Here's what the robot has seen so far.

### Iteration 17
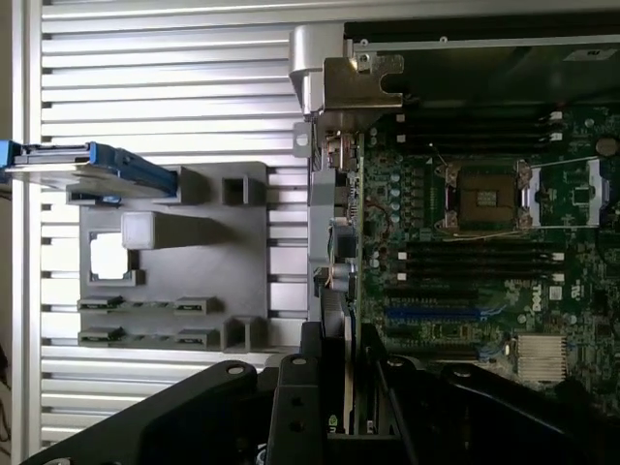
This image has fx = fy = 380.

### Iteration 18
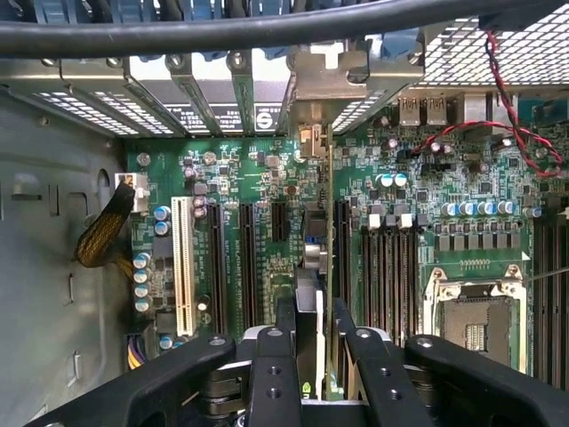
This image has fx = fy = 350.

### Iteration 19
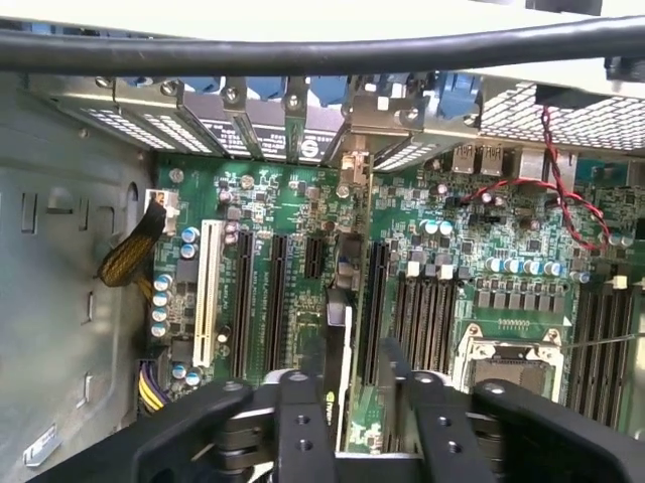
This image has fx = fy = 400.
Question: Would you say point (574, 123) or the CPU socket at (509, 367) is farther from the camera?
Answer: CPU socket at (509, 367)

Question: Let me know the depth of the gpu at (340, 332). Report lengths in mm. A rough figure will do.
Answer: 178

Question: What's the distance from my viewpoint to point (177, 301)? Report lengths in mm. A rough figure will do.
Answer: 239

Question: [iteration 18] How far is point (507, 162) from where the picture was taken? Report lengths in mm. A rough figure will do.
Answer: 241

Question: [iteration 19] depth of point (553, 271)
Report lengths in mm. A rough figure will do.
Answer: 251

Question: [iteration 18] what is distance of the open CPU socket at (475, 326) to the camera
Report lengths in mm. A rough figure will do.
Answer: 242

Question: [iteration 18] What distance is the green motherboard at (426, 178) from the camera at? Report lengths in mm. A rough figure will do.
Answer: 236

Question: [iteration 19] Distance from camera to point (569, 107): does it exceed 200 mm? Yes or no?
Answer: No

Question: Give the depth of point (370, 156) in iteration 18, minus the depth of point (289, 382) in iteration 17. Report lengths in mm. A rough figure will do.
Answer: 134

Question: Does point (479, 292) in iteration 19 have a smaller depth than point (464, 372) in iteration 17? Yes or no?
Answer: No

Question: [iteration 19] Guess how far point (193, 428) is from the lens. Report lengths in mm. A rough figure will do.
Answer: 86

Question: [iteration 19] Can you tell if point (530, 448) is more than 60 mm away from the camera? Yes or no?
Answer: Yes

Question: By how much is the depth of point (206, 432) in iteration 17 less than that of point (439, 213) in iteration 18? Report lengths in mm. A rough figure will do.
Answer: 146

